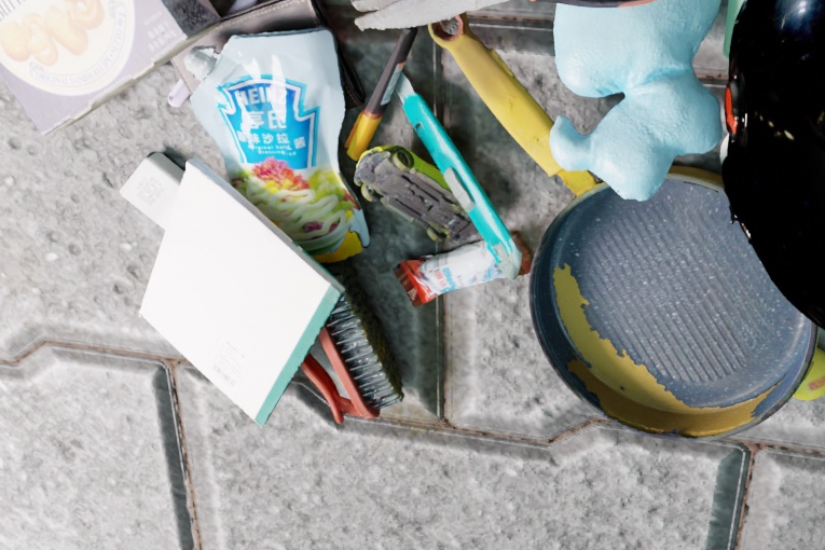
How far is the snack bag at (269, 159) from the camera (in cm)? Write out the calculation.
Opposite edges: (280, 31), (321, 262)
Actual size across the view: about 17.0 cm
Size in pixels = sqrt((321 - 280)^2 + (262 - 31)^2) = 235 px
Focal length: about 990 px
Distance from the camera = focal length * actual size / size in pixels = 990 * 17.0 / 235 = 71.6 cm
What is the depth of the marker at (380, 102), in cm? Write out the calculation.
Opposite edges: (408, 28), (352, 159)
Actual size across the view: about 10.1 cm
Size in pixels = sqrt((408 - 352)^2 + (159 - 28)^2) = 142 px
Distance from the camera = focal length * actual size / size in pixels = 990 * 10.1 / 142 = 70.4 cm
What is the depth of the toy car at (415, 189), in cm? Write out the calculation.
Opposite edges: (356, 161), (478, 237)
Actual size across the view: about 10.4 cm
Size in pixels = sqrt((478 - 356)^2 + (237 - 161)^2) = 144 px
Distance from the camera = focal length * actual size / size in pixels = 990 * 10.4 / 144 = 71.5 cm
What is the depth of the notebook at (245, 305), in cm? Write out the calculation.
Opposite edges: (122, 191), (306, 355)
Actual size across the view: about 19.2 cm
Size in pixels = sqrt((306 - 122)^2 + (355 - 191)^2) = 246 px
Distance from the camera = focal length * actual size / size in pixels = 990 * 19.2 / 246 = 77.3 cm
